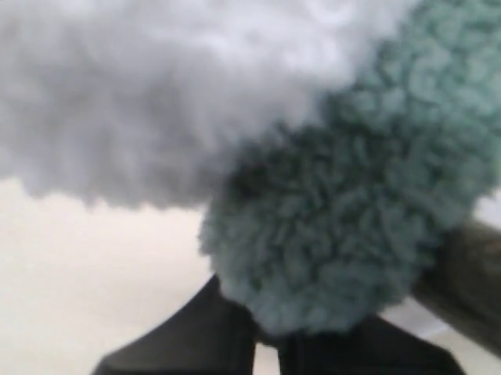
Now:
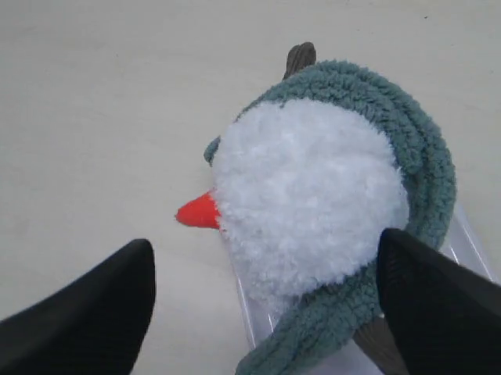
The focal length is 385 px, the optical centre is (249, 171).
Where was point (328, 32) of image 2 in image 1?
out of view
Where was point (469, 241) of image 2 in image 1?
out of view
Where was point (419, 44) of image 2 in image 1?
out of view
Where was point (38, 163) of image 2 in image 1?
out of view
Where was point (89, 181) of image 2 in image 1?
out of view
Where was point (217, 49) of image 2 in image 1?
out of view
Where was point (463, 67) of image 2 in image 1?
out of view
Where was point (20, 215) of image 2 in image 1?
out of view
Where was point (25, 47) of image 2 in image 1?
out of view
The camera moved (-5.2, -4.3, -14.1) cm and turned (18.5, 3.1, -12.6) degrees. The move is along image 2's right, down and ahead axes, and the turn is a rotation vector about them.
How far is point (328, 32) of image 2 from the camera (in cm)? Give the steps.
In image 1: out of view, so can't triangulate
Depth ≈ 44.6 cm
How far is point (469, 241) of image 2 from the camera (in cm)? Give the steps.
In image 1: out of view, so can't triangulate
Depth ≈ 32.3 cm
